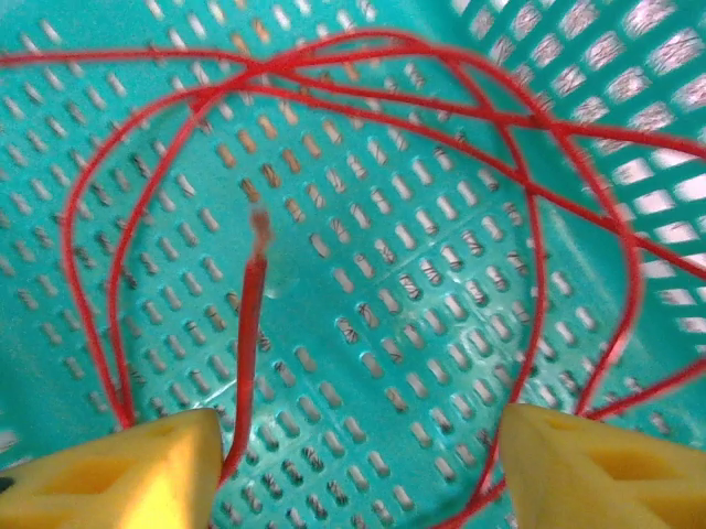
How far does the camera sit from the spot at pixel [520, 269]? It's about 0.153 m away.
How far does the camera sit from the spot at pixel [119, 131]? It's about 0.153 m away.
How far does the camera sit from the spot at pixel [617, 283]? It's about 0.148 m away.
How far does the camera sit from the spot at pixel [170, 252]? It's about 0.155 m away.
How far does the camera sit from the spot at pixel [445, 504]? It's about 0.152 m away.
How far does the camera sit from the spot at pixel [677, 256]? It's about 0.123 m away.
